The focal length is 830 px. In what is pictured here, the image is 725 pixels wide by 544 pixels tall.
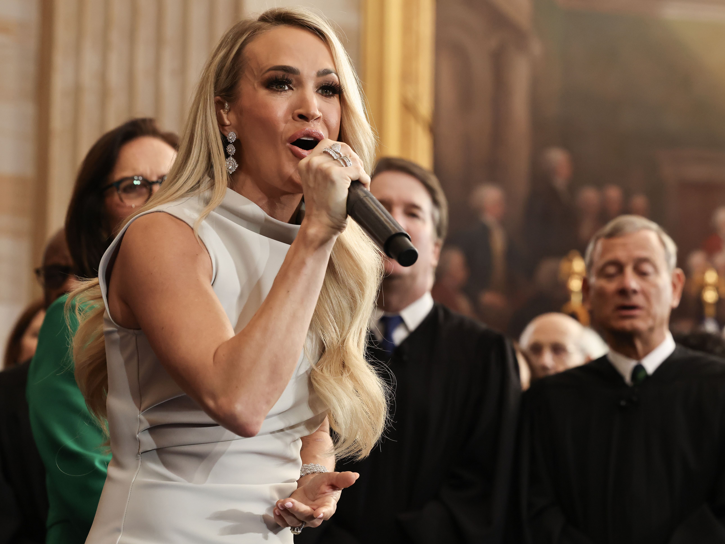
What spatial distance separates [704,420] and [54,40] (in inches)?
200

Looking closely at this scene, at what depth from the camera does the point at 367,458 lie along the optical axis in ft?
11.0

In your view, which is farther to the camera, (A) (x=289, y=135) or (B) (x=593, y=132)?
(B) (x=593, y=132)

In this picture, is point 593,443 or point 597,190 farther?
point 597,190

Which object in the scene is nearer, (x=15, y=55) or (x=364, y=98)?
(x=364, y=98)

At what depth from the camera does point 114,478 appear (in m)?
1.66

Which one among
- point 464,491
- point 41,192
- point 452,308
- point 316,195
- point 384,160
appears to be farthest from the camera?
point 452,308

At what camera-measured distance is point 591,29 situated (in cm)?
863

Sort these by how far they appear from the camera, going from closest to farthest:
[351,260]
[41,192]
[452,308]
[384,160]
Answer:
[351,260], [384,160], [41,192], [452,308]

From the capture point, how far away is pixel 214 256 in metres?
1.61

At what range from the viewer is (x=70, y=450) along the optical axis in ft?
7.41

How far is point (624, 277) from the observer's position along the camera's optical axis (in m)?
3.51

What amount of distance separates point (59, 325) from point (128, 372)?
0.79 m

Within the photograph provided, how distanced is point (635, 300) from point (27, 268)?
14.6 ft

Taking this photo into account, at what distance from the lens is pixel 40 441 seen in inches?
92.2

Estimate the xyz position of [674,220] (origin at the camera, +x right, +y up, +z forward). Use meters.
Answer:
(3.23, 0.54, 8.55)

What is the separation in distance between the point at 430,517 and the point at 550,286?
514 centimetres

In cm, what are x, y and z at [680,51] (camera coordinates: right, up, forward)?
(341, 236, 887)

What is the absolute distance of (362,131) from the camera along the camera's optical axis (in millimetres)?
1890

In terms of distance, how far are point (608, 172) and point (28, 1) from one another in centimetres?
559

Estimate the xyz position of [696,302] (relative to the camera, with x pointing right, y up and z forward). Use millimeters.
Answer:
(3296, -304, 8160)

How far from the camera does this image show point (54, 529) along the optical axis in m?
2.33

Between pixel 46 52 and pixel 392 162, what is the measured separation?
11.9 feet
